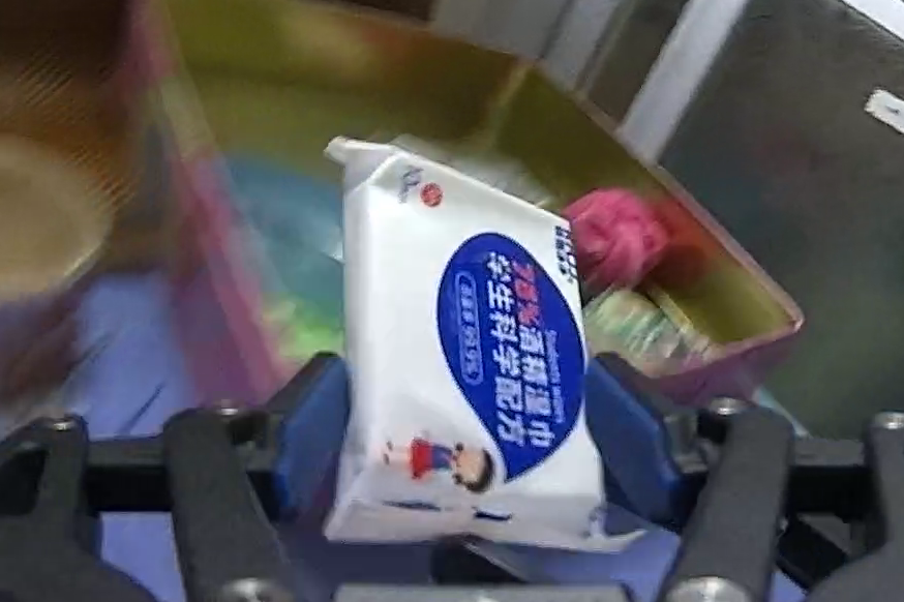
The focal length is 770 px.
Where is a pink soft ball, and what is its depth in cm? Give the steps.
Position in the image: (619, 239)
Endpoints: (608, 188), (631, 287)
Apparent span = √((631 − 608)² + (287 − 188)²) = 102 px
Real span ≈ 6.3 cm
Distance = focal length × real span / apparent span = 770 × 6.3 / 102 = 47.6 cm
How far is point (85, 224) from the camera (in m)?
0.247
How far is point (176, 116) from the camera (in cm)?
29.7
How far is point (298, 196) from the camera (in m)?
0.315
